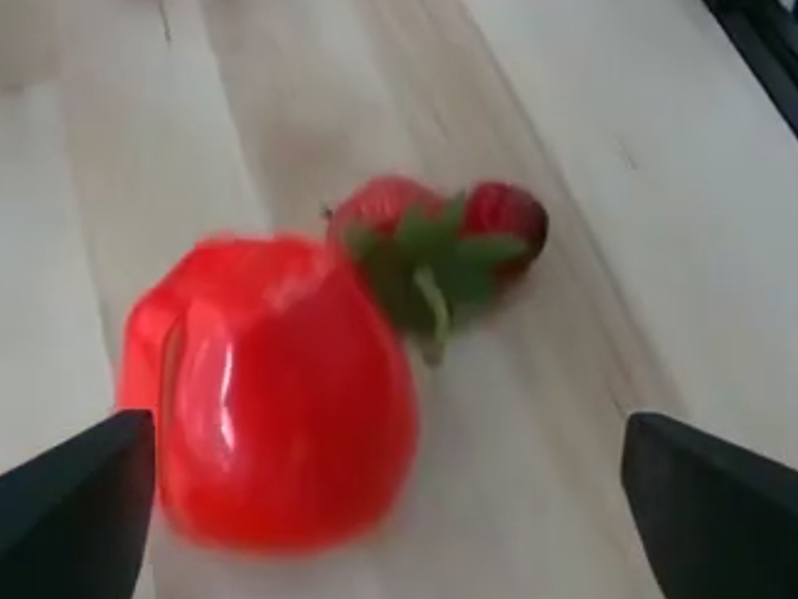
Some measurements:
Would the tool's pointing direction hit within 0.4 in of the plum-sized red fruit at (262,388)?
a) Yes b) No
b
